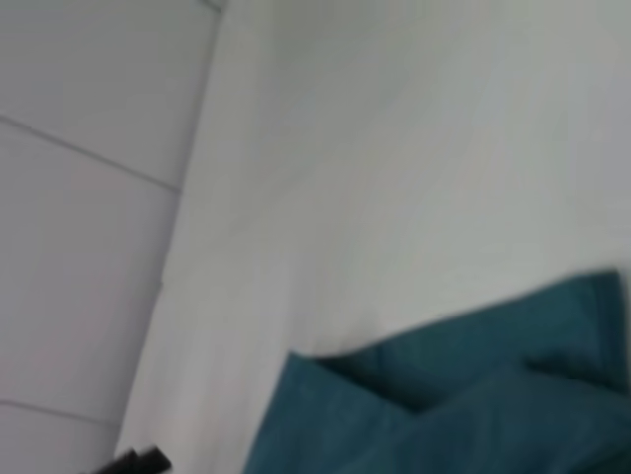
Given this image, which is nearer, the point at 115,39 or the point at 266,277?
the point at 266,277

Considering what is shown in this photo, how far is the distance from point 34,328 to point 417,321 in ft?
2.289

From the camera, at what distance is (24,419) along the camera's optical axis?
2.736 ft

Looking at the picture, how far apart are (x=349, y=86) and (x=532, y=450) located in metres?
0.392

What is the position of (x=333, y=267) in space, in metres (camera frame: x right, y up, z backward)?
(0.010, -0.021, -0.469)

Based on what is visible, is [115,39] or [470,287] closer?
[470,287]

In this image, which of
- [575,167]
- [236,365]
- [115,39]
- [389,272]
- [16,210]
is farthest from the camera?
[115,39]

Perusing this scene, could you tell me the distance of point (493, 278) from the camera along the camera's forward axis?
315 mm

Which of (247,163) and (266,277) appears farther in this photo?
(247,163)

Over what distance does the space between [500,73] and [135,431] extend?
64.5cm

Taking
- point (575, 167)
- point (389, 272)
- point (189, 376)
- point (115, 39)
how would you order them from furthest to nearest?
point (115, 39), point (189, 376), point (389, 272), point (575, 167)

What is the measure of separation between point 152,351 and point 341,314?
1.626ft

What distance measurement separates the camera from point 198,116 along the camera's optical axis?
1.095 m

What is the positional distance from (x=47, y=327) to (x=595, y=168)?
2.658ft

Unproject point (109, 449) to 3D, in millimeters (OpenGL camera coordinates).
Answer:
(-309, -307, -884)

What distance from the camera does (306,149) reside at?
60.0 cm

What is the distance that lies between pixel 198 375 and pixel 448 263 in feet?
1.275

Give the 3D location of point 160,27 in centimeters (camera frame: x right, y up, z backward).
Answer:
(-29.5, 39.0, -110.4)

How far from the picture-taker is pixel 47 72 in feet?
3.153

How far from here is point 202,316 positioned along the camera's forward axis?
27.77 inches

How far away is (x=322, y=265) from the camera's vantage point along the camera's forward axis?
486 millimetres

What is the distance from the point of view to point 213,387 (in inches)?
23.72

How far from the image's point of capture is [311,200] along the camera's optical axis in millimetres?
547
